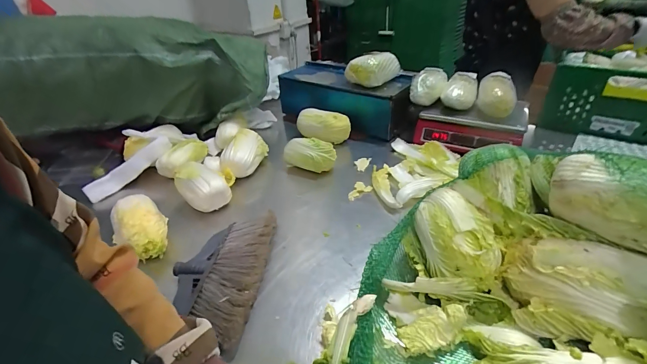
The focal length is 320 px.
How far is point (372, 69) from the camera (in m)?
1.012
